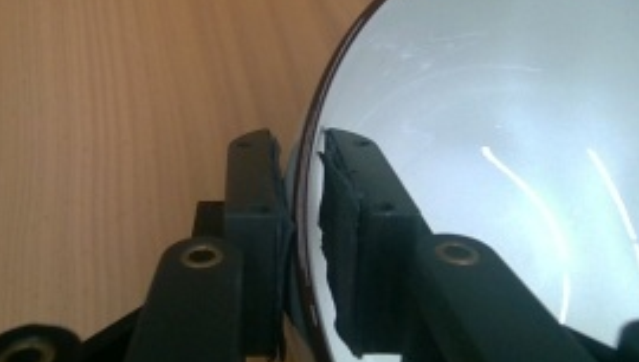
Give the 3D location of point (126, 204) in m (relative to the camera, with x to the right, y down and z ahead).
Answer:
(-0.053, 0.007, 0.137)

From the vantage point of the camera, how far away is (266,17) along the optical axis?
15.4cm

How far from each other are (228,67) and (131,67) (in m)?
0.029

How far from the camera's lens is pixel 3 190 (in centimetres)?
13.3

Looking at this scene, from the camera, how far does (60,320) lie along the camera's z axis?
12.9 centimetres

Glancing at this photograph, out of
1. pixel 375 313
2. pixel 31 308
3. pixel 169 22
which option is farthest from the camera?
pixel 169 22

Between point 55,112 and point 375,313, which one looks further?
point 55,112

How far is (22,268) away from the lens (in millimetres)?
130

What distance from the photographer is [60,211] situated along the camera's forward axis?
0.134m

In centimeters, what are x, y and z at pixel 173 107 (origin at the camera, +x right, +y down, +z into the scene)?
(-4.2, -2.1, 14.4)

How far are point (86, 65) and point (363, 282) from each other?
111 mm

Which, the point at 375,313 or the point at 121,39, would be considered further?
the point at 121,39

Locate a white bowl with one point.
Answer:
(557, 185)

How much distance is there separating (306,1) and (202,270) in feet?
0.373

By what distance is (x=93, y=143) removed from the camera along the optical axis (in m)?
0.139

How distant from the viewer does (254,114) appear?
14.8 centimetres

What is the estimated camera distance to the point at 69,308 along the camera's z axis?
130 mm
